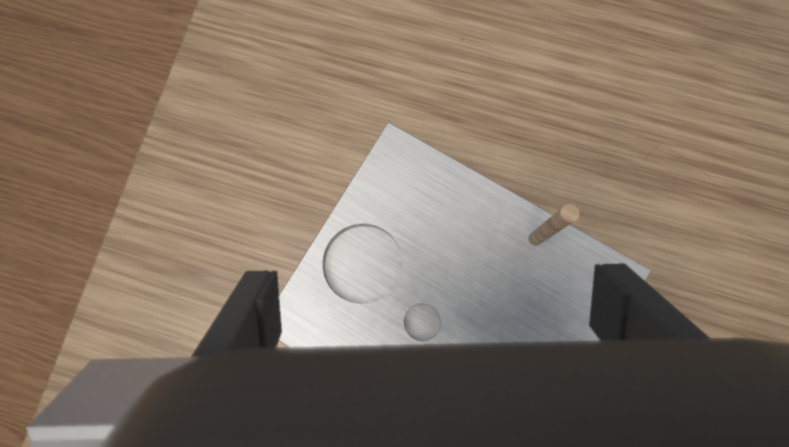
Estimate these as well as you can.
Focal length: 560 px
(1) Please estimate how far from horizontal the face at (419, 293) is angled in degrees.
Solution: 0 degrees
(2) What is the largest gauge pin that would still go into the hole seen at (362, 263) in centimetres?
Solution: 3.3 cm
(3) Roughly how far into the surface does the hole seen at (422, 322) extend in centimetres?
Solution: 0.6 cm
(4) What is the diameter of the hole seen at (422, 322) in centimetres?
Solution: 1.5 cm
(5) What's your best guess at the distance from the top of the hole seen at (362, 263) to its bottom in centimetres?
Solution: 0.7 cm
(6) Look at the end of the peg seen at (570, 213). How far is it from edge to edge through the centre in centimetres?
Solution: 0.6 cm
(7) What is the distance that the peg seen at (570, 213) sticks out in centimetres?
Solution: 5.3 cm
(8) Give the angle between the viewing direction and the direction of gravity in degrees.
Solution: 10 degrees
